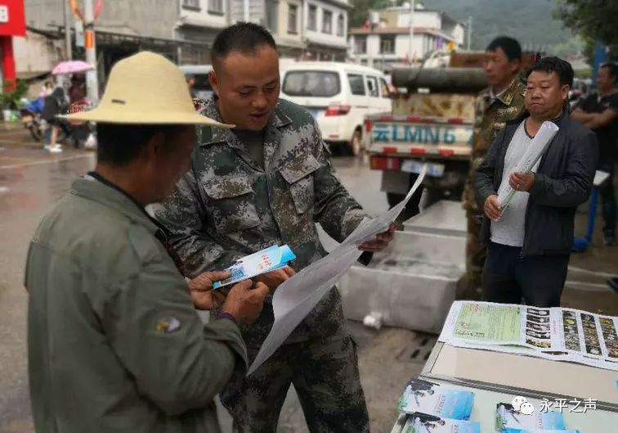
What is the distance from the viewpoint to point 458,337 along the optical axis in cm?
185

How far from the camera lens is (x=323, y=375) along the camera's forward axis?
2008 millimetres

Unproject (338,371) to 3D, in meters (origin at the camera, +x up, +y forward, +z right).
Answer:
(-0.52, 2.01, 0.10)

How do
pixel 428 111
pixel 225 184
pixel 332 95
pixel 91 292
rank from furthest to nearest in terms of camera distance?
pixel 332 95 → pixel 428 111 → pixel 225 184 → pixel 91 292

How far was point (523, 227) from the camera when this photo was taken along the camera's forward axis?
8.54 ft

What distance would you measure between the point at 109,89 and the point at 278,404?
4.35ft

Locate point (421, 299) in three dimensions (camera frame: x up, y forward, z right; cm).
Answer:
(-52, 368, 70)

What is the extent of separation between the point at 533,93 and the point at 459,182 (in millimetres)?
4076

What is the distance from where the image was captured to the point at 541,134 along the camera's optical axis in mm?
2152

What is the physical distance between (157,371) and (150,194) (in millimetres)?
342

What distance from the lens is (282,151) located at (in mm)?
1924

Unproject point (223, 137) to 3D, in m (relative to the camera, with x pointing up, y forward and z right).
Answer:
(0.25, 1.86, -0.27)

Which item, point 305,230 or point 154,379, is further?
point 305,230

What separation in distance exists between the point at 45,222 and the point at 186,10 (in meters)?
26.0

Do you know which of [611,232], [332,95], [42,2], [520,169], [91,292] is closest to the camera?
[91,292]

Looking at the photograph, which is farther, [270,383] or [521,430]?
[270,383]

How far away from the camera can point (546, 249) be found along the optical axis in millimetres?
2502

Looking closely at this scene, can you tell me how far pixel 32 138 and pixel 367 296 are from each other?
13.1 metres

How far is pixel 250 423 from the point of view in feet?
6.67

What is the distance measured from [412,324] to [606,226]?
3137 mm

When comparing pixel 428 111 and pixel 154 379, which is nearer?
pixel 154 379

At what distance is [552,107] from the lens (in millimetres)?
2514

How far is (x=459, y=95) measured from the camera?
262 inches
